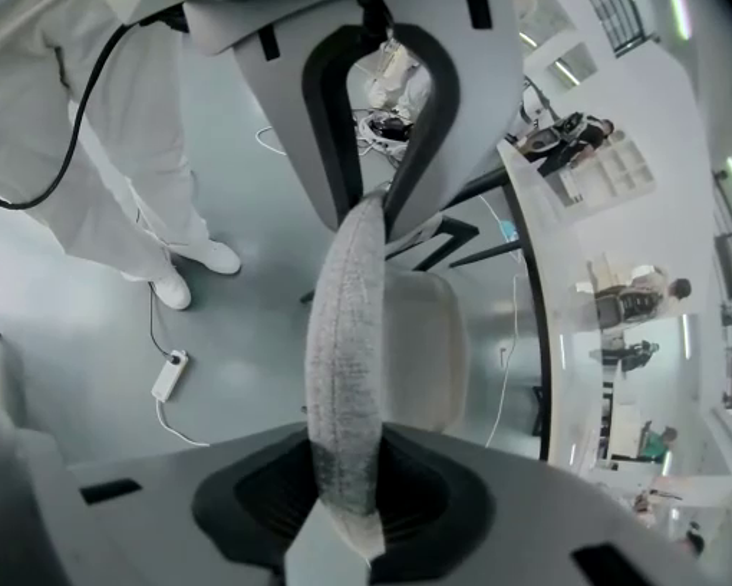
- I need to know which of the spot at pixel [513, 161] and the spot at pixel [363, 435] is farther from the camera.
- The spot at pixel [513, 161] is deeper.
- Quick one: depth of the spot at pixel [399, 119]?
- Looks like 137.6 cm.
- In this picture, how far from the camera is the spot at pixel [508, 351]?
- That's 151.3 cm.
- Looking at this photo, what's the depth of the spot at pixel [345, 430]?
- Close to 6.7 cm.
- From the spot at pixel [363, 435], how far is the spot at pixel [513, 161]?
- My estimate is 65.1 cm.
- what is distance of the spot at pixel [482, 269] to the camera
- It's 156.6 cm away.
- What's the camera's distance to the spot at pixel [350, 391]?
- The depth is 7.1 cm.
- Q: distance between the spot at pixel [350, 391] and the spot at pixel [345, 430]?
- They're about 1.5 cm apart.
